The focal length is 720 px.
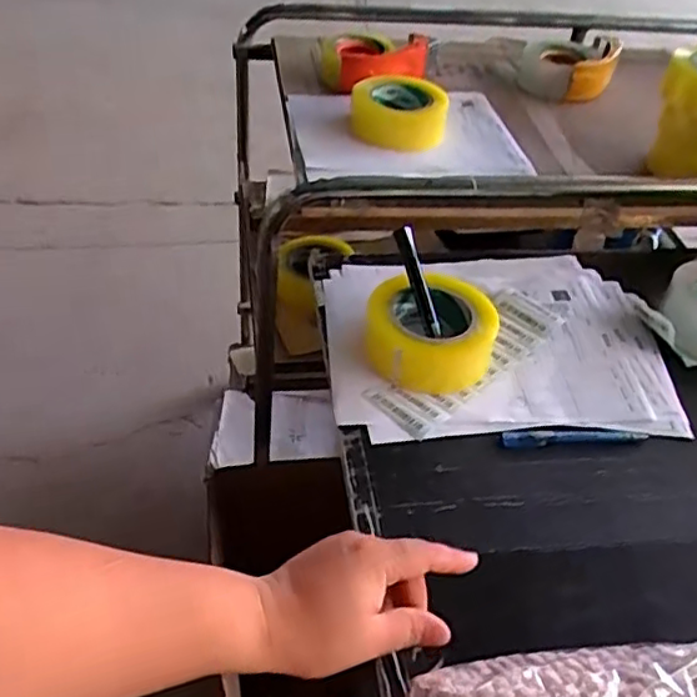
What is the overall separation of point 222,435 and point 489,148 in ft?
2.387

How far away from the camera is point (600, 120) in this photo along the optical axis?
100.6 cm

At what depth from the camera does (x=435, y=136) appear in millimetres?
915

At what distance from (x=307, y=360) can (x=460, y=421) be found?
15.45 inches

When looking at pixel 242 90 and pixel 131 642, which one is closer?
pixel 131 642

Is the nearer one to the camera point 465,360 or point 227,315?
point 465,360

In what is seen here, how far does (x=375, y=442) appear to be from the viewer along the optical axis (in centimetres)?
61.7

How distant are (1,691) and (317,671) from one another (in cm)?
16.3

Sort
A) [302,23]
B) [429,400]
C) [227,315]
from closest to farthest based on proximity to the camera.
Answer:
[429,400], [302,23], [227,315]

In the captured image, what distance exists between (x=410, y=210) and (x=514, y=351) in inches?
9.14

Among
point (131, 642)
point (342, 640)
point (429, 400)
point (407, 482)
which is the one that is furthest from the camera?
point (429, 400)

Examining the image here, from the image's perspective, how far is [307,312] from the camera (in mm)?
1067

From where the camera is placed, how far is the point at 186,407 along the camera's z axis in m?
1.762

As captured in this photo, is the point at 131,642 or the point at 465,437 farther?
the point at 465,437

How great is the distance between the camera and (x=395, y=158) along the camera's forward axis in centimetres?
90.5

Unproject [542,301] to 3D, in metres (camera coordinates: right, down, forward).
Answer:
(0.207, -0.050, 0.766)

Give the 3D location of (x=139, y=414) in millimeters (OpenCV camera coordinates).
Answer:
(-532, 167, 1829)

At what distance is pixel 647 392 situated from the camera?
67.3 cm

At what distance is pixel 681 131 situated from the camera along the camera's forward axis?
0.909 m

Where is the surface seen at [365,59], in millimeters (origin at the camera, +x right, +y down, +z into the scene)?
(24, -413, 1027)

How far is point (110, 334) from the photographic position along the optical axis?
1863 mm

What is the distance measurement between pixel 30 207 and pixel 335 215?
1657 mm

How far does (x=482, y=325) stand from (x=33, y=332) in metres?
1.516
